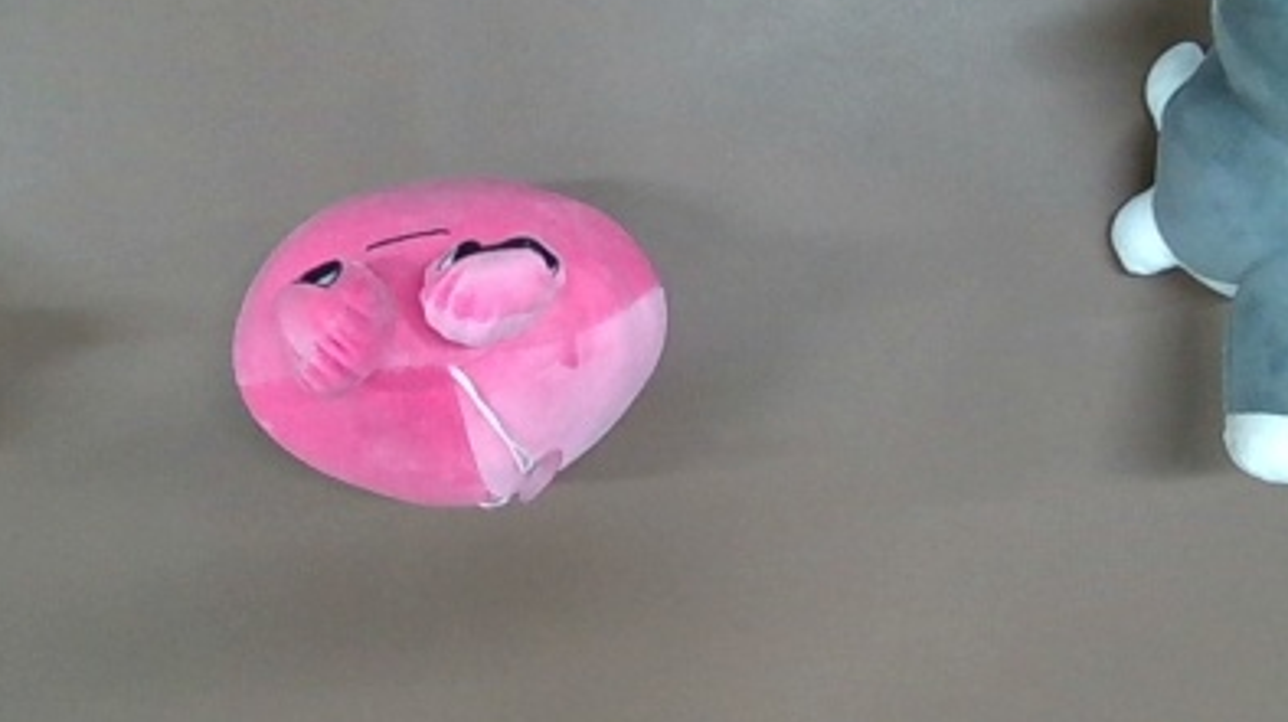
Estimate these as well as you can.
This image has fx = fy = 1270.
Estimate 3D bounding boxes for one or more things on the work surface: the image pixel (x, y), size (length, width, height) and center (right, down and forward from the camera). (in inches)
1. pink plush toy: [462, 341]; [6.0, 5.8, 7.6]; [-3.1, -0.5, 21.5] in

